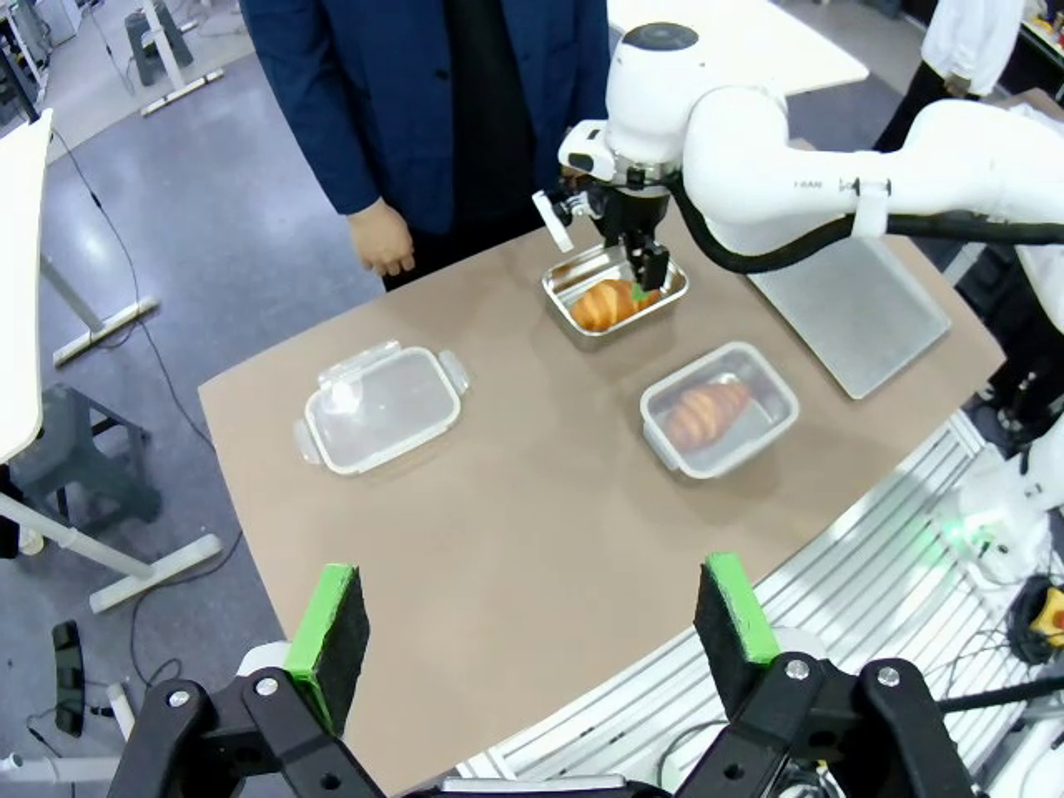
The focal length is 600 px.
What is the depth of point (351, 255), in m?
2.00
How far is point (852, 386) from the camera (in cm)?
80.1
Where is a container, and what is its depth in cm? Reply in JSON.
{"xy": [770, 414], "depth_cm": 75.1}
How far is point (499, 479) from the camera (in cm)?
72.7
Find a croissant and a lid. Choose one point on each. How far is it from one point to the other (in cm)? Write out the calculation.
Croissant: at (607, 303), depth ≈ 79.4 cm
Lid: at (386, 399), depth ≈ 76.3 cm
Offset in the image plane ≈ 31.6 cm
Depth offset = 79.4 - 76.3 = 3.1 cm
Distance = sqrt(offset in the image plane^2 + depth offset^2) = sqrt(31.6^2 + 3.1^2) = 31.8 cm
